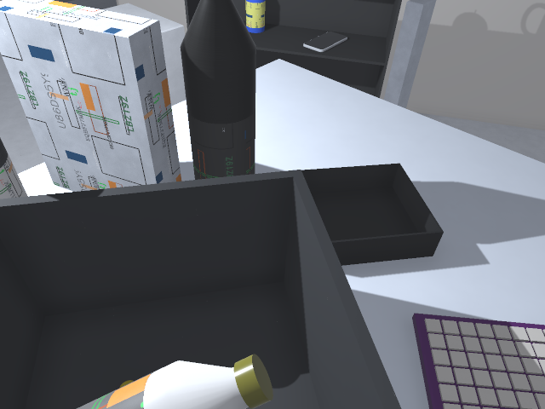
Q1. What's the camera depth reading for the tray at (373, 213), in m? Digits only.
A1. 0.627

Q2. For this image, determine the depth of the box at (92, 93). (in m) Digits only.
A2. 0.495

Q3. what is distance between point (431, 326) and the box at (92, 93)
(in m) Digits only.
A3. 0.475

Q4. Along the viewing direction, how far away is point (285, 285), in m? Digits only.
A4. 0.517

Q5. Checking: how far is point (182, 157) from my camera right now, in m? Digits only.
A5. 0.719

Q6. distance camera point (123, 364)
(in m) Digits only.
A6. 0.438

